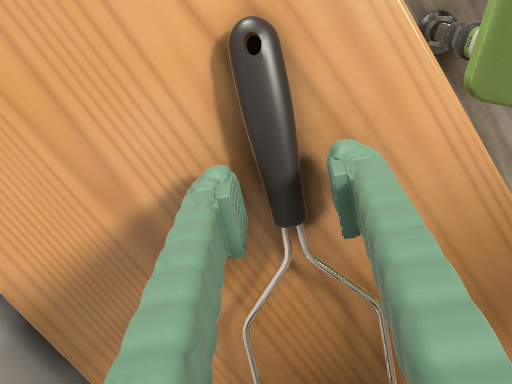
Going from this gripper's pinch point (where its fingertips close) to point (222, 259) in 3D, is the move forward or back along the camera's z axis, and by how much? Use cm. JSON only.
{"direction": "back", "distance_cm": 4.1}

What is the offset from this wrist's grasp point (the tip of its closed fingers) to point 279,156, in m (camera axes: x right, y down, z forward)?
(-0.004, -0.019, -0.002)

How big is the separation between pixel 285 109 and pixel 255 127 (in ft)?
0.06

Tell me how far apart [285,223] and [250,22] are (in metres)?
0.11

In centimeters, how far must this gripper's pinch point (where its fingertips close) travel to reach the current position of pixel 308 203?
3.9

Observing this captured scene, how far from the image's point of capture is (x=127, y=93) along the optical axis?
0.25 m

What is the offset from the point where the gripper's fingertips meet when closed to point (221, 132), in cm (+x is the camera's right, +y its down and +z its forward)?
(-3.6, -3.5, 2.2)

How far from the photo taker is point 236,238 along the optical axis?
0.673 ft

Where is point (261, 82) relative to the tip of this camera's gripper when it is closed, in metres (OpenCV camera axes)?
(-0.013, -0.056, -0.012)

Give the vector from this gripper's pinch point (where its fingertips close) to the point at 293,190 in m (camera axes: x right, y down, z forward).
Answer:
(0.004, -0.001, 0.005)

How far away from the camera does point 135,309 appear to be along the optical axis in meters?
0.30

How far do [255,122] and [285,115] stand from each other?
0.02 m

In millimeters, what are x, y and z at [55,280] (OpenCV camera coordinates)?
(-134, 59, 293)

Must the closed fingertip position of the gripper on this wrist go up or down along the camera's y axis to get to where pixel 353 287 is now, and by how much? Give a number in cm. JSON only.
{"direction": "down", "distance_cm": 5.6}

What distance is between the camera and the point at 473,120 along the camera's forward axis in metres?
1.09

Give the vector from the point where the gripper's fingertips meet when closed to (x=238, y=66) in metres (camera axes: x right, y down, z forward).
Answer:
(-0.025, -0.064, -0.011)

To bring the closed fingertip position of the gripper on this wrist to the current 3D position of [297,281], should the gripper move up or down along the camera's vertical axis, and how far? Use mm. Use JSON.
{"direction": "down", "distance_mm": 58}

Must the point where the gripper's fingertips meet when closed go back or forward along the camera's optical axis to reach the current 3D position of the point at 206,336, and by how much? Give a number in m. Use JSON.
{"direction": "back", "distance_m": 0.099}

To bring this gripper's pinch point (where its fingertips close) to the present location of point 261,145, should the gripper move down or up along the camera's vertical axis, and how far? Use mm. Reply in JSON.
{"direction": "up", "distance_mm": 25}

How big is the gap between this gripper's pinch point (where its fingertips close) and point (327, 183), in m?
0.04
